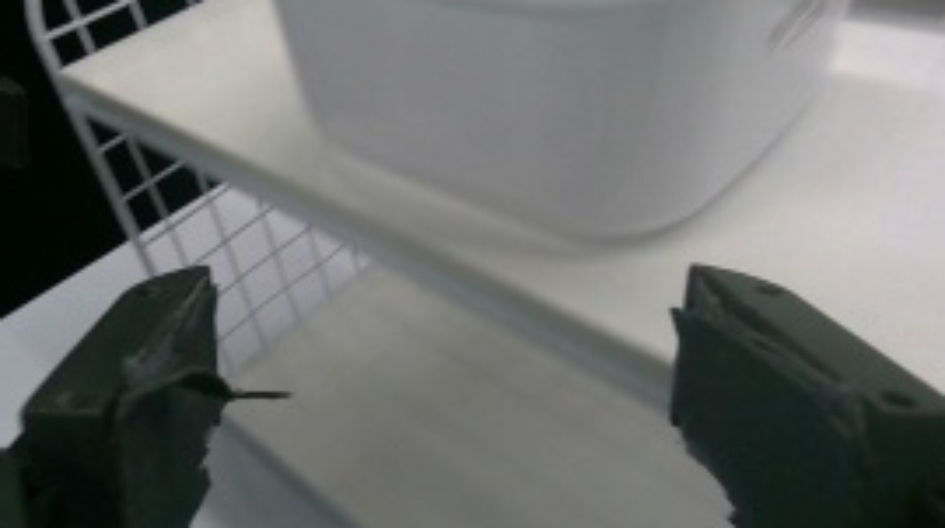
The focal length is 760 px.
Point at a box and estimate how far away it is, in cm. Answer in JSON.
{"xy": [572, 36], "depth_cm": 12.9}
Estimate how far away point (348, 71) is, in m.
0.179
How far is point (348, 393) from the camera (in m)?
0.393
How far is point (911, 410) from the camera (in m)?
0.065
